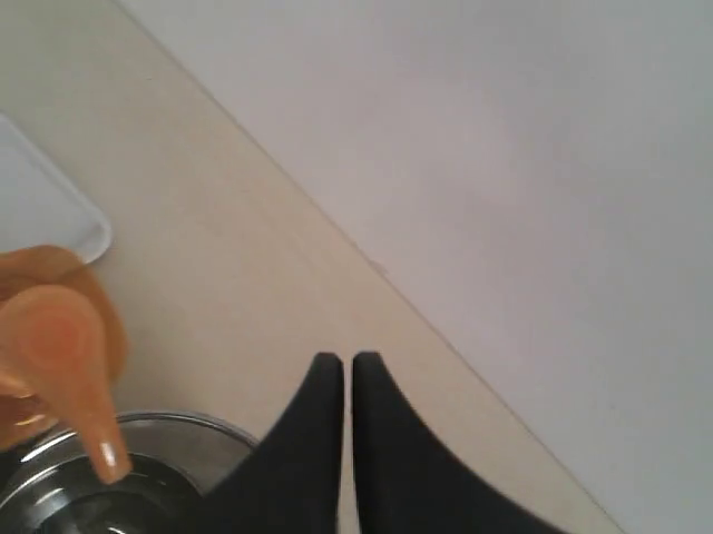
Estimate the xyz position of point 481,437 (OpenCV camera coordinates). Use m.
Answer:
(0.116, 0.176, 0.503)

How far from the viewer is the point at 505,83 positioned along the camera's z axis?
0.364 metres

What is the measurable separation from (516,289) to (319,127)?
0.236 m

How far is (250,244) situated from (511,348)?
0.869ft

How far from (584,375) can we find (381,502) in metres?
0.423

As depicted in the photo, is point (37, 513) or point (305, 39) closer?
point (37, 513)

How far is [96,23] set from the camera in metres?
0.640

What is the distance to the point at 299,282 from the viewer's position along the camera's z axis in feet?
1.758

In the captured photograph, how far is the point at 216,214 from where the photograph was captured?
548 mm

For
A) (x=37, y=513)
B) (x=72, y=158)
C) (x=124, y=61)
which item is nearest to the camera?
(x=37, y=513)

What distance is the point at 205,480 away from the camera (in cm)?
35.0

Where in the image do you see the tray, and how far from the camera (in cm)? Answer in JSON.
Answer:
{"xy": [45, 189], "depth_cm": 50.0}

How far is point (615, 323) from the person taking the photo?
1.301 feet

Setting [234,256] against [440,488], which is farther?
[234,256]

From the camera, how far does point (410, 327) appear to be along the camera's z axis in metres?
0.547

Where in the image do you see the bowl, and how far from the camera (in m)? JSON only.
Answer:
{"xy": [178, 428], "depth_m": 0.357}

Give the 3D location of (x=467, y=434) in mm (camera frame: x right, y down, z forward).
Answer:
(102, 173, 501)

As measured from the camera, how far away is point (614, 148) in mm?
334

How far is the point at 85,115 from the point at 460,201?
390 millimetres
